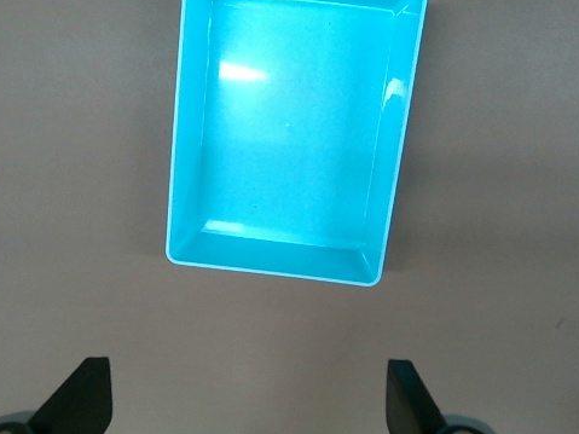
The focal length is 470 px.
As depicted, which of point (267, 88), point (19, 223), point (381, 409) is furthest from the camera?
point (381, 409)

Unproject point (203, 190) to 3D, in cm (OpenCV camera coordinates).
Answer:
(-11.2, -3.5, 60.5)

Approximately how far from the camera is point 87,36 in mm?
562

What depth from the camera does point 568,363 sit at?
658 mm

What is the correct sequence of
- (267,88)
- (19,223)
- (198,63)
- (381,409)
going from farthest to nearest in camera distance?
(381,409), (19,223), (267,88), (198,63)

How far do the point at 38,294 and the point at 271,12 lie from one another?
1.605ft

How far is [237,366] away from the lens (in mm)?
665

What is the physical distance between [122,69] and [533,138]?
518mm

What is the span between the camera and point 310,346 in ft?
2.15

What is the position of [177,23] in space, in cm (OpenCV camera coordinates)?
(-13.6, -23.4, 55.8)

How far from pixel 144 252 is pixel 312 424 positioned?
348 millimetres

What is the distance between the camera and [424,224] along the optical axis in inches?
24.16

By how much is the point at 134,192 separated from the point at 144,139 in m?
0.07

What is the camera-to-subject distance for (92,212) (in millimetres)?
613

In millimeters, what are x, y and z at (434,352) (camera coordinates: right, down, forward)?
(201, 188, 656)

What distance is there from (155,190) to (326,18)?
0.30m

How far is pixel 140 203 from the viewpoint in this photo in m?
0.61

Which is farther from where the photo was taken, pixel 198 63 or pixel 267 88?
pixel 267 88

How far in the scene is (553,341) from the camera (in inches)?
25.61

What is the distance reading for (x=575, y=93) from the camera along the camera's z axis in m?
0.57

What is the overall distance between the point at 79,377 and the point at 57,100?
540mm

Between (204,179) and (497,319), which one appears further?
(497,319)
